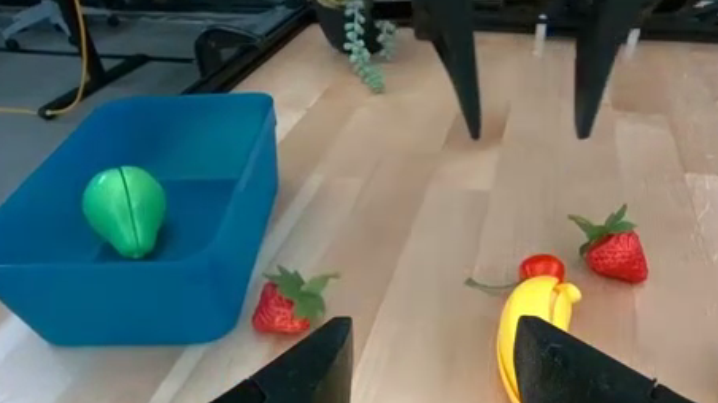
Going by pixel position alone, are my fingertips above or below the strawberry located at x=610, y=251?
below
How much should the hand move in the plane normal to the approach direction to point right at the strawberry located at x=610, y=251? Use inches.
right: 4.6 and down: 1.8
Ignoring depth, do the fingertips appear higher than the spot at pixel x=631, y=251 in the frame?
no
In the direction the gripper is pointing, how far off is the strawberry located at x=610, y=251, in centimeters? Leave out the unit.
18.1
